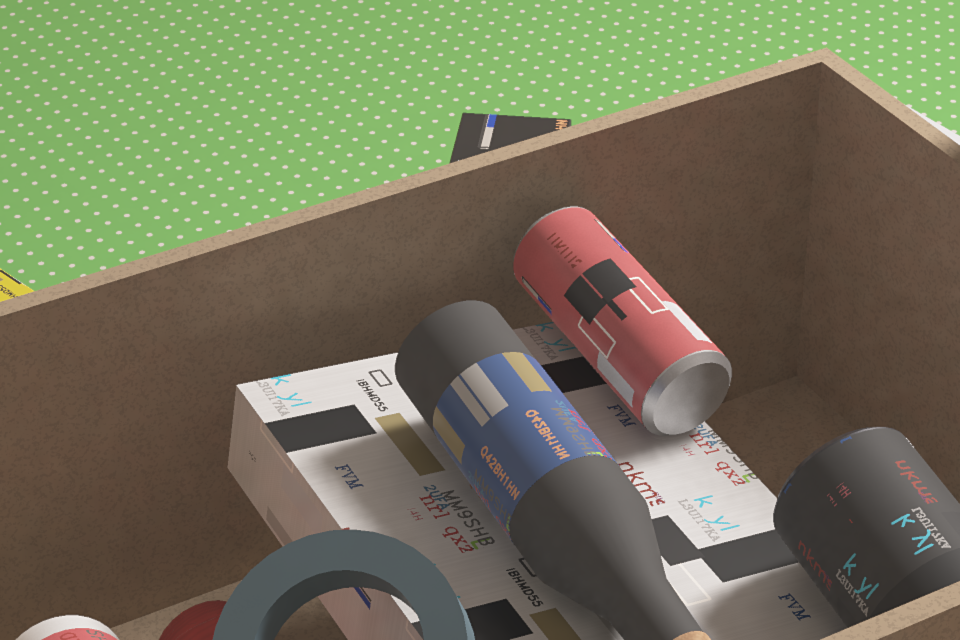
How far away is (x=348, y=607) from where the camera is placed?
1.18 m

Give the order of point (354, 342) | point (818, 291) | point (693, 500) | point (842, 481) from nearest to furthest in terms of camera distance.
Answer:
point (842, 481) → point (693, 500) → point (354, 342) → point (818, 291)

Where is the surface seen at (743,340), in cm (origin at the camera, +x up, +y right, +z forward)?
(-1.2, 15.4, 148.0)

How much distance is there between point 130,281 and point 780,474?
0.42 m

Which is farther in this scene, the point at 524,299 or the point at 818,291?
the point at 818,291

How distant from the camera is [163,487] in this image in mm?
1313

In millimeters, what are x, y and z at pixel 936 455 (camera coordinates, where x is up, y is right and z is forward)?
(-75, 254, 1410)

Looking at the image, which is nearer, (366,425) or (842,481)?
(842,481)

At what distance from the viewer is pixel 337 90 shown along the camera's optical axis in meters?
3.64

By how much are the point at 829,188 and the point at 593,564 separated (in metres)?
0.39

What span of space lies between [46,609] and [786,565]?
1.282 ft

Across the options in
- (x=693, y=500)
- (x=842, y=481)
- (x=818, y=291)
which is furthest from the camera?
(x=818, y=291)

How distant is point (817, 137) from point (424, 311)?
0.25m

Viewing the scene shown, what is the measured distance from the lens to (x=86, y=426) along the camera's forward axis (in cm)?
126.6

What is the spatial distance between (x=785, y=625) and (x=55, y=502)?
378 millimetres

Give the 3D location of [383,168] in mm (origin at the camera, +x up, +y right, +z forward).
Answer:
(208, -132, 3467)

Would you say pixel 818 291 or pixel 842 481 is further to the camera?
pixel 818 291

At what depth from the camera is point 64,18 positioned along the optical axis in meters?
3.82

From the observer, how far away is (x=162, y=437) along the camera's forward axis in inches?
50.98

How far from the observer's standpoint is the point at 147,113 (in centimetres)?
359.0

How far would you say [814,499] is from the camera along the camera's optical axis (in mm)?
1139

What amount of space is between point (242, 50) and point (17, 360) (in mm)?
2547

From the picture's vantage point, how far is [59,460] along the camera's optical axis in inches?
49.95
